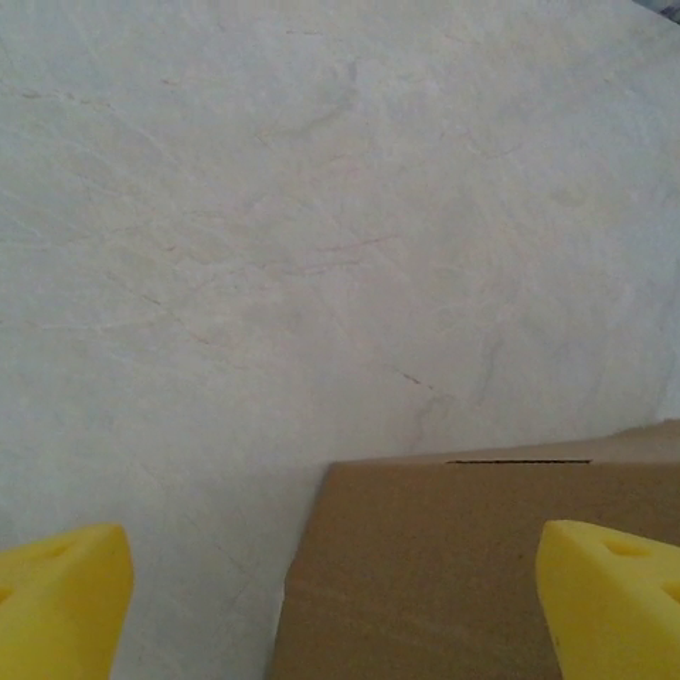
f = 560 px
Prompt: Is the cardboard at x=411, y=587 found on the right side of the jaws from the camera's view?
Options: No | Yes
Response: Yes

Prompt: How far should the end effector advance along its axis to be level with the cardboard?
Options: 2 inches | 1 inch
Response: 1 inch

